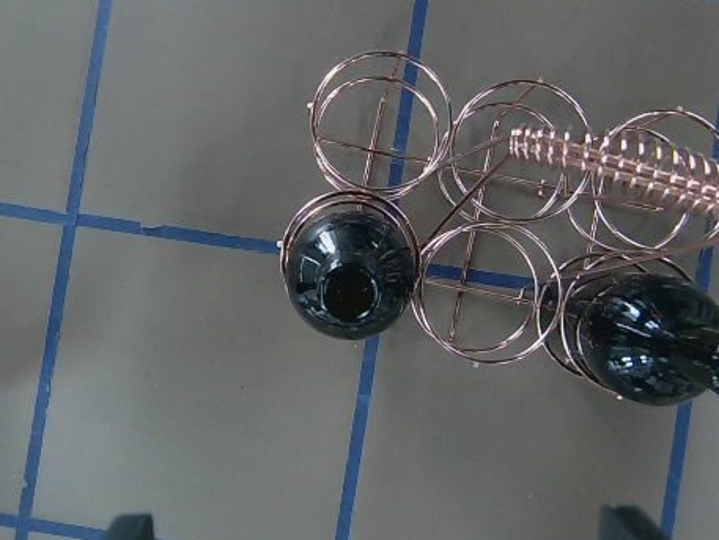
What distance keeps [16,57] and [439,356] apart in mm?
403

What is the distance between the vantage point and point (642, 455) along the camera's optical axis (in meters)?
0.56

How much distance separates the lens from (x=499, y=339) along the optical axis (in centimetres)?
56.2

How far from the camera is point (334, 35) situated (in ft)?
1.84

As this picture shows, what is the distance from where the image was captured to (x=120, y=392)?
21.96 inches

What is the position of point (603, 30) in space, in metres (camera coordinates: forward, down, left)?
(0.564, -0.182, -0.185)

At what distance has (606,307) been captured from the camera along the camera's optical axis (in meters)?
0.42

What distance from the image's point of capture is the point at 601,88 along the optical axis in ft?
1.85

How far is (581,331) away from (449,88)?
224mm

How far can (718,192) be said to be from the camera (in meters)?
0.24

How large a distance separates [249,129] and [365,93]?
9.4 cm

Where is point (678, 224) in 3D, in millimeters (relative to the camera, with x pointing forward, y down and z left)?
(559, -34, -237)

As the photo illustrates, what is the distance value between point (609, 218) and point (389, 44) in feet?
0.70

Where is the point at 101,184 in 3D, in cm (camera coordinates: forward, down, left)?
(55.7, -6.6, 20.0)

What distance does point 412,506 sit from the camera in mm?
561

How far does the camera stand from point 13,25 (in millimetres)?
555

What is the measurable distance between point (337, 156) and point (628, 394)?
27.3cm

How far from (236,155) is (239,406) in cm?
19.4
